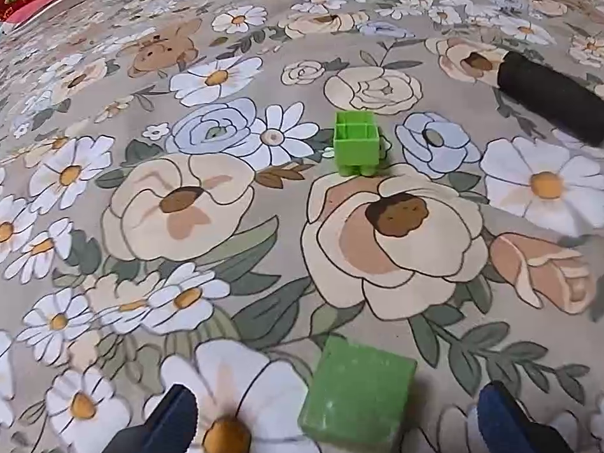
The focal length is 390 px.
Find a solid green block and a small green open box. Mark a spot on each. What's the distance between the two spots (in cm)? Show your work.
Solid green block: at (358, 396), depth ≈ 11.0 cm
Small green open box: at (358, 142), depth ≈ 17.6 cm
Offset across the image ≈ 10.0 cm
Depth offset = 17.6 − 11.0 = 6.6 cm
Straight-line distance = √(offset across the image² + depth offset²) = √(10.0² + 6.6²) = 12.0 cm
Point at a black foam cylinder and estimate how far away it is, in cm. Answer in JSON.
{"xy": [556, 97], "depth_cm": 20.4}
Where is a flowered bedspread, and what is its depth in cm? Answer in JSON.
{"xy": [184, 217], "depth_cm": 18.2}
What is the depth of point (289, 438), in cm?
12.5
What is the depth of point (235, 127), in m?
0.223
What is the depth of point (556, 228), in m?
0.169
